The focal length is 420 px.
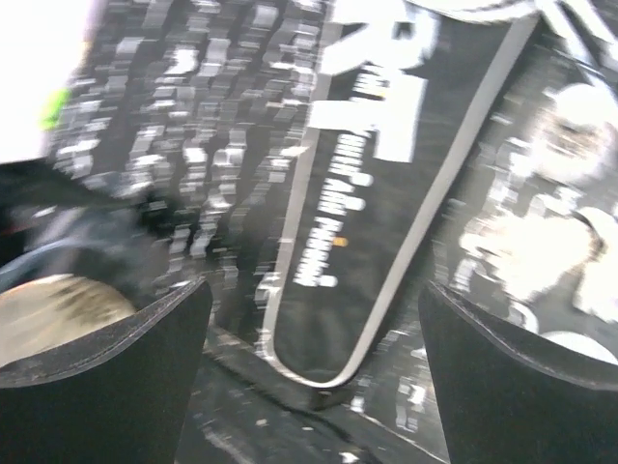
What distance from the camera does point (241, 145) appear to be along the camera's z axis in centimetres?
48.3

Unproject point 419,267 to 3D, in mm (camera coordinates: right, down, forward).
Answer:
(98, 31, 368)

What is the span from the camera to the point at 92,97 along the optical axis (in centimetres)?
63.0

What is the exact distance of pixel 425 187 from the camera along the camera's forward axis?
1.198 feet

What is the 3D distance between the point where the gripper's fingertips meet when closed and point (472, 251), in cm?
24.3

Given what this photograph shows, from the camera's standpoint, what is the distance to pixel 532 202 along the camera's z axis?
334 millimetres

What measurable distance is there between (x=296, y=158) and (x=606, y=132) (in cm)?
27.6

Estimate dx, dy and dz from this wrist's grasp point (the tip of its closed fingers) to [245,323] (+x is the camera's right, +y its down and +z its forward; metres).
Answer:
(-0.068, 0.075, 0.294)

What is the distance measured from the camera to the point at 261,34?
1.624ft

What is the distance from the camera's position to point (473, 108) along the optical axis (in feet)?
1.186

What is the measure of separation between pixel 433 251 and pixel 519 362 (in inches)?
11.66

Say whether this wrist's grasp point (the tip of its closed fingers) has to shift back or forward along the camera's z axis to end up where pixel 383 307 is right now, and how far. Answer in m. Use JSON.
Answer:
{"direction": "forward", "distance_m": 0.216}

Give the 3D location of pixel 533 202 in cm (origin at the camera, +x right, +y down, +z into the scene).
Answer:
(18.3, -2.4, 33.4)

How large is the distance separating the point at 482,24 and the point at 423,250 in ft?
0.675

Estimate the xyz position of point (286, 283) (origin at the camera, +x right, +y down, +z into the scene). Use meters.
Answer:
(-0.022, 0.051, 0.410)

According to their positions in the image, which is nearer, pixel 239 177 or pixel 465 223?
pixel 465 223

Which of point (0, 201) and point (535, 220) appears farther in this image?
point (535, 220)

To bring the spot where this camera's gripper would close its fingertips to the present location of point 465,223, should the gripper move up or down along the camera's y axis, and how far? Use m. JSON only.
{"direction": "up", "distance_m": 0.028}

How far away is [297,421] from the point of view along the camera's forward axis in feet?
1.326

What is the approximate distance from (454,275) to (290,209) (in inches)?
6.75

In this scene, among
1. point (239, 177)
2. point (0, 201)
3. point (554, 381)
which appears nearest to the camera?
point (554, 381)

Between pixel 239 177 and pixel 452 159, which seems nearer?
pixel 452 159

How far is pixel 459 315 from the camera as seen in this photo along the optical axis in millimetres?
108

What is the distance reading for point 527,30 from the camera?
0.352 m

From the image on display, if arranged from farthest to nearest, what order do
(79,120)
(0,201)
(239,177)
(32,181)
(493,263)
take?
(79,120) → (239,177) → (493,263) → (32,181) → (0,201)

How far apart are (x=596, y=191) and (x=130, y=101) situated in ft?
1.848

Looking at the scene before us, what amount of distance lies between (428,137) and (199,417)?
0.373 m
